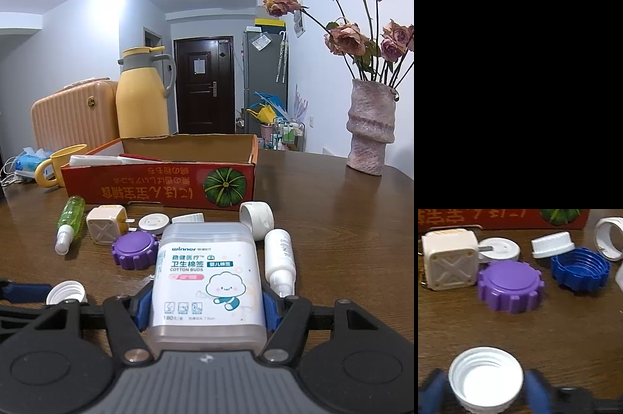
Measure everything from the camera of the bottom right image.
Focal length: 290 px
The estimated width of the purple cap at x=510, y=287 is 5.1 cm.
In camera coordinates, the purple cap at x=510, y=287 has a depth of 21.4 cm.
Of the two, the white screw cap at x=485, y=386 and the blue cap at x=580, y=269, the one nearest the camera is the white screw cap.
